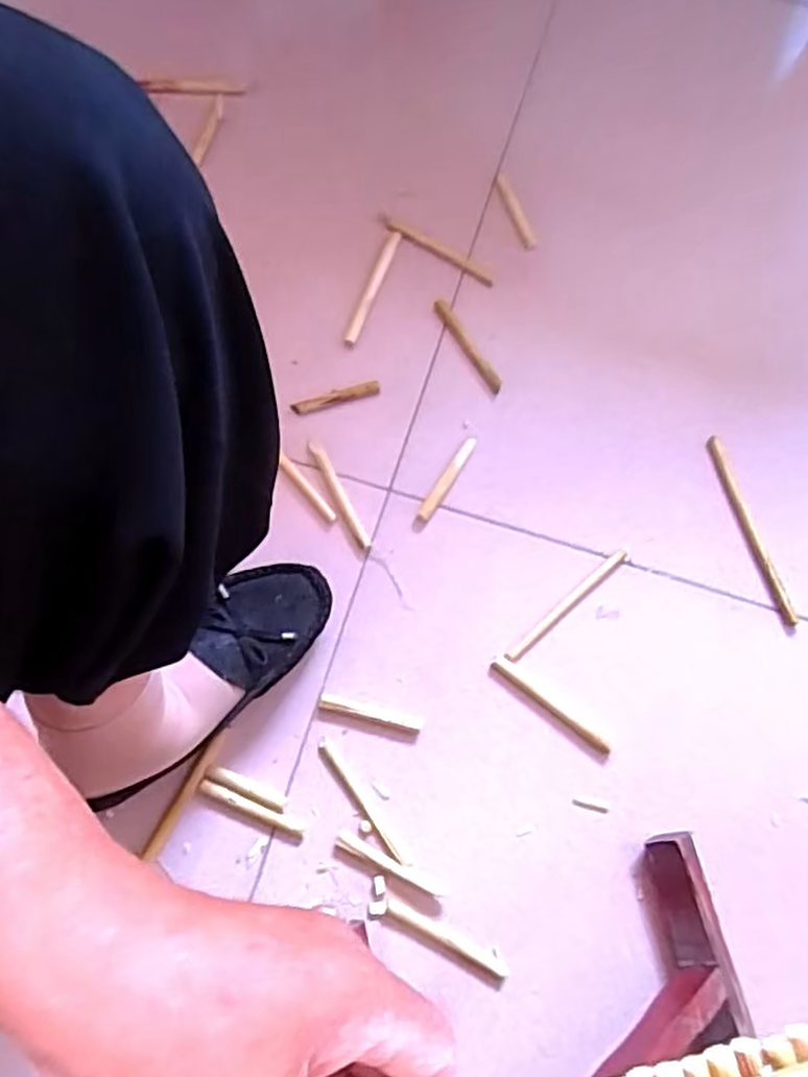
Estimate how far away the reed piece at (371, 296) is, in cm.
64.6
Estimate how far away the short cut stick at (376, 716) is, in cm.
56.5
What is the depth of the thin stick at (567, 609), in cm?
58.7
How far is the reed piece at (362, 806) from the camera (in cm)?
55.2
